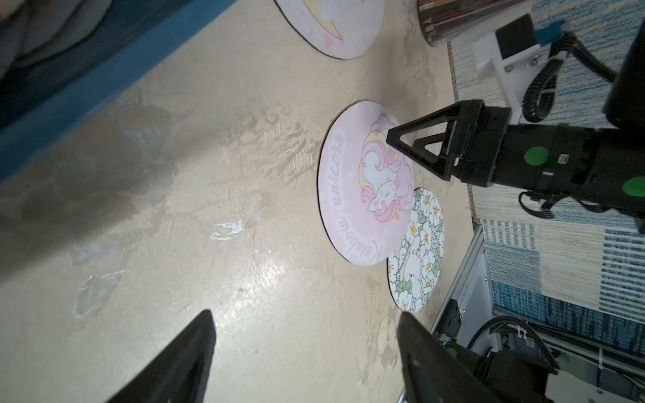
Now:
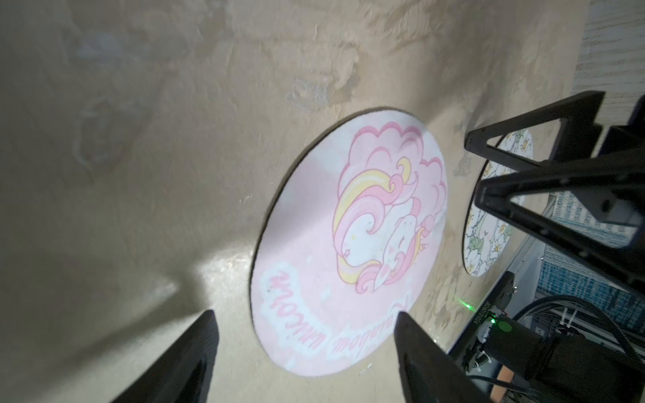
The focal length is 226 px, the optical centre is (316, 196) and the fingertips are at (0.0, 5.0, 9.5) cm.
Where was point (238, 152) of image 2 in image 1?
[179, 280]
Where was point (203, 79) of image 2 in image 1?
[153, 246]
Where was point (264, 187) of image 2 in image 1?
[201, 297]
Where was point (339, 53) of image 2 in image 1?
[246, 199]
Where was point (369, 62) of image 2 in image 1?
[270, 196]
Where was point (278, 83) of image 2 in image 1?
[204, 231]
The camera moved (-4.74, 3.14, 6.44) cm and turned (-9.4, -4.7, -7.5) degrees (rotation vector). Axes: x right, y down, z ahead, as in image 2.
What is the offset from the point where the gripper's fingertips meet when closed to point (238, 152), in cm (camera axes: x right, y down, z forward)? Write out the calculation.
Match in image 1: (179, 280)
Lens distortion: small, but non-square pixels can throw off triangulation
Depth ≈ 9.2 cm
Right of the camera = (x − centre x) × depth ÷ focal length = (238 − 316) × 9.2 ÷ 226 = -3.2 cm
Down from the camera = (y − centre y) × depth ÷ focal length = (152 − 196) × 9.2 ÷ 226 = -1.8 cm
From the fingertips = (right, down, depth) − fingertips = (-3.2, -1.8, 9.2) − (0.0, 5.0, 9.5) = (-3.2, -6.8, -0.3) cm
Would the fingertips close on that exact spot? no
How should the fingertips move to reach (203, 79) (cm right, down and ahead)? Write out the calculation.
Match in image 1: (153, 246)
Lens distortion: small, but non-square pixels can throw off triangulation
Depth ≈ 7.9 cm
Right of the camera ≈ -4.0 cm
Down from the camera ≈ -3.9 cm
From the fingertips = (right, down, depth) − fingertips = (-4.0, -3.9, 7.9) − (0.0, 5.0, 9.5) = (-4.0, -8.9, -1.6) cm
Would the fingertips close on that exact spot? no
